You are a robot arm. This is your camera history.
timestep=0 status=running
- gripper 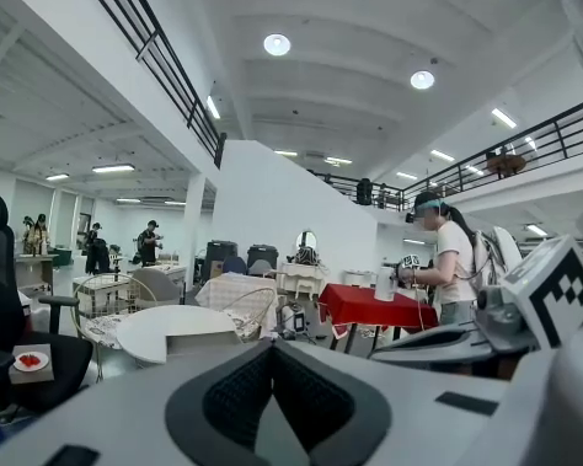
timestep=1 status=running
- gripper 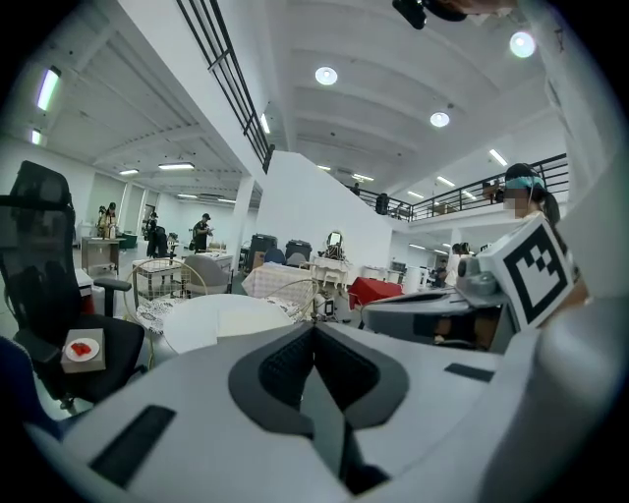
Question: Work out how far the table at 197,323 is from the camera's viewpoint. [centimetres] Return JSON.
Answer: {"estimate_cm": 42}

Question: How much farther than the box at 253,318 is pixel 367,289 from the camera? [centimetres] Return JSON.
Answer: {"estimate_cm": 82}

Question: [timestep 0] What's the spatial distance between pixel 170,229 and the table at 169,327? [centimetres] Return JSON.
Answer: {"estimate_cm": 611}

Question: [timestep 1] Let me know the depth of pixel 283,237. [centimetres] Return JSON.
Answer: {"estimate_cm": 393}

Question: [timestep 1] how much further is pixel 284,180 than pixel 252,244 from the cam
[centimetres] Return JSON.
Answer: {"estimate_cm": 74}

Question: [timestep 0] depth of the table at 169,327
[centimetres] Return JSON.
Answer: {"estimate_cm": 48}

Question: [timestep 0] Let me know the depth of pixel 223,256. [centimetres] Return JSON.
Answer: {"estimate_cm": 330}

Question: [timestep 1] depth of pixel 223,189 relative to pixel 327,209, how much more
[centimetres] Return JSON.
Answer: {"estimate_cm": 85}

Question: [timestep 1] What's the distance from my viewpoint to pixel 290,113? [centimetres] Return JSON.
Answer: {"estimate_cm": 414}

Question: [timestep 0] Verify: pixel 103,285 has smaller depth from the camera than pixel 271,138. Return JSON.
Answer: {"estimate": true}

